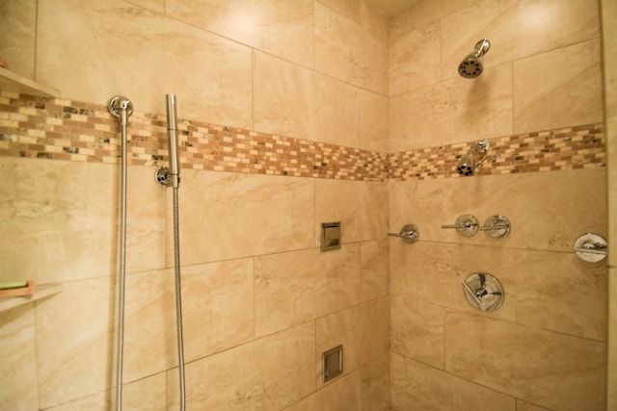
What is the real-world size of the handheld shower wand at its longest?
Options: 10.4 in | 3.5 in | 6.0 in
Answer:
10.4 in
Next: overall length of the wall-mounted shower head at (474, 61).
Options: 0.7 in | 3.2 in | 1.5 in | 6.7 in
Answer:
6.7 in
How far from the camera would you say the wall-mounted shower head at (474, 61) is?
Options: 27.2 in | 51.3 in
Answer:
51.3 in
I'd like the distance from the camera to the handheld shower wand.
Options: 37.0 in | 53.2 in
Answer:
37.0 in
